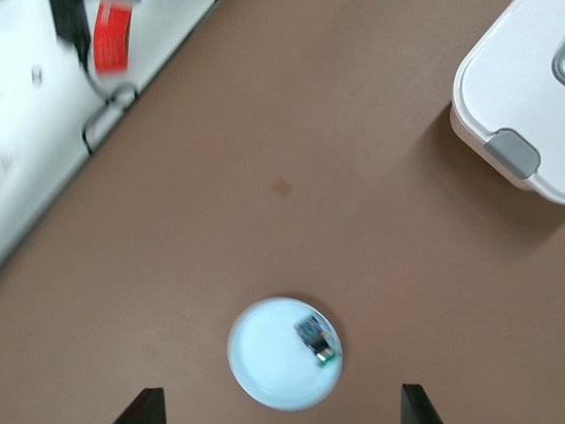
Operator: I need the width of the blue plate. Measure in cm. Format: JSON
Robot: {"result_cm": 19.2}
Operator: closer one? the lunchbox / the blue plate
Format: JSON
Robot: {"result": "lunchbox"}
